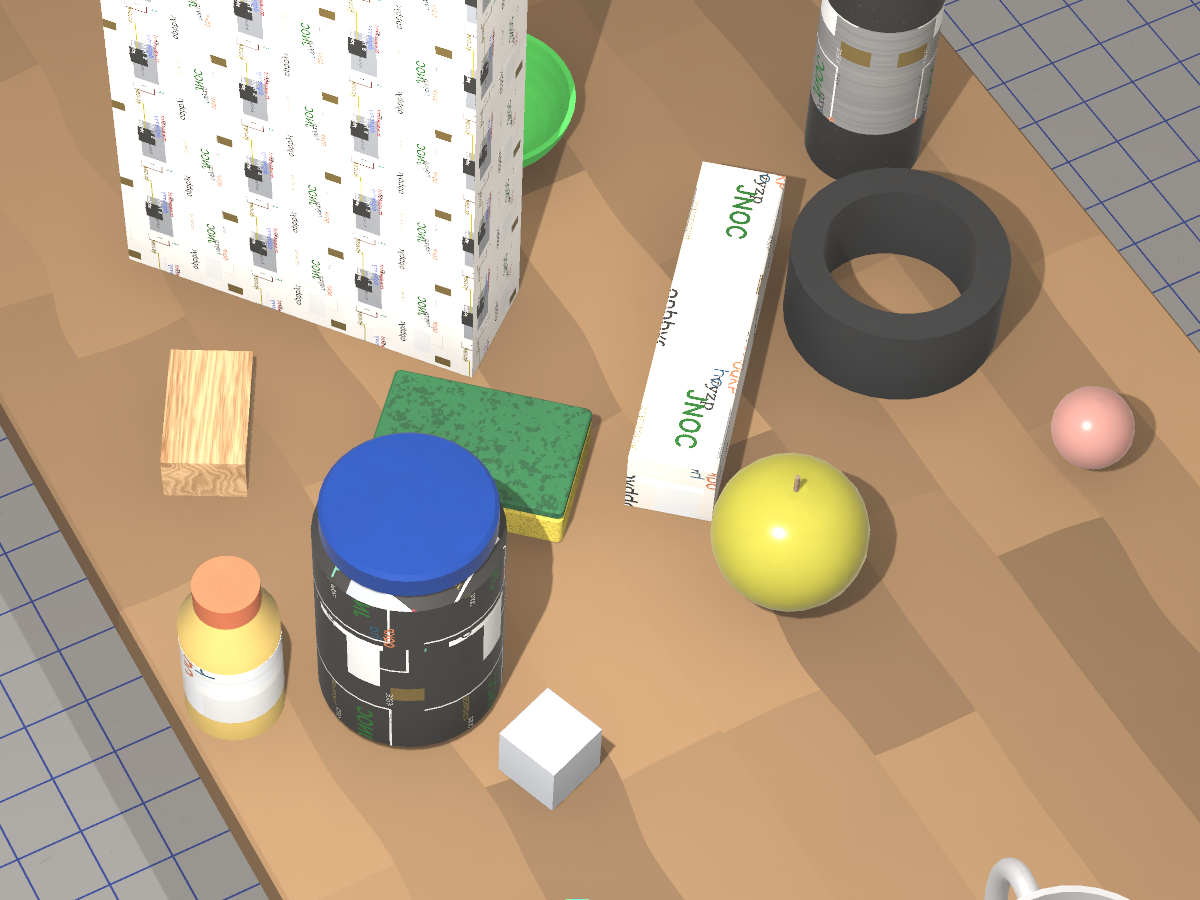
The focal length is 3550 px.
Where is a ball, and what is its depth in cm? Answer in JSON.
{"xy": [1092, 427], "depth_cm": 168.1}
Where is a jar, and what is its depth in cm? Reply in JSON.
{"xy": [409, 589], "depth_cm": 150.1}
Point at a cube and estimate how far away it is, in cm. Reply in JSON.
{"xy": [549, 749], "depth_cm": 157.0}
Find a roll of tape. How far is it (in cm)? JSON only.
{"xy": [913, 230], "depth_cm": 176.7}
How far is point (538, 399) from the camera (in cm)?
169.1
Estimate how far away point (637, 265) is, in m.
1.774
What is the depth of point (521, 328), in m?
1.748
